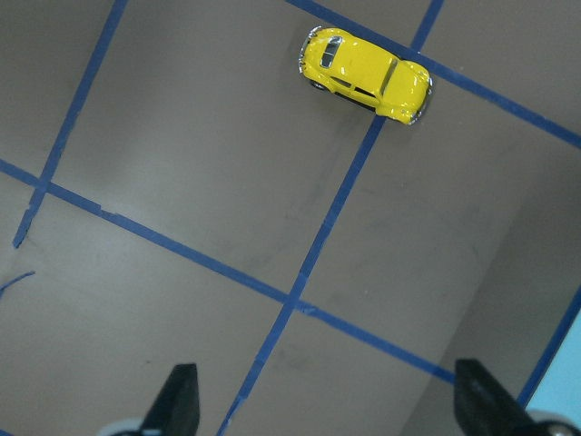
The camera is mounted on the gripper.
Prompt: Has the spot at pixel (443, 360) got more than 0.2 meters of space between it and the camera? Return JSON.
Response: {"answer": true}

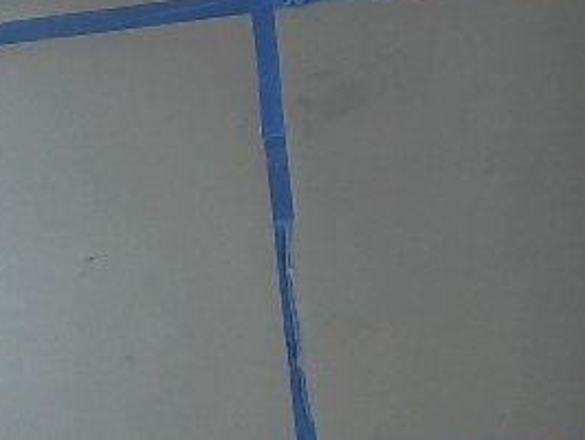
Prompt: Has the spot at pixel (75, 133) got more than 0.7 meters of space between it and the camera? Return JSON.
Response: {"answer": false}

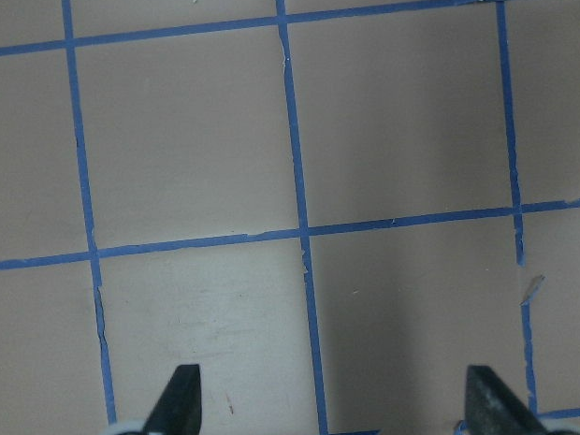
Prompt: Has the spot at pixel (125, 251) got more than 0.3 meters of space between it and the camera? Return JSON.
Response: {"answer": true}

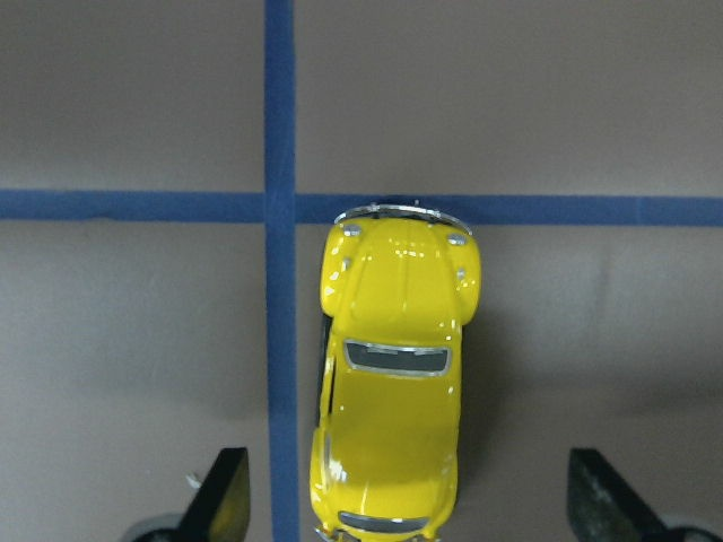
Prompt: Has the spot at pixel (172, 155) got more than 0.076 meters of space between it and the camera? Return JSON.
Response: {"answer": true}

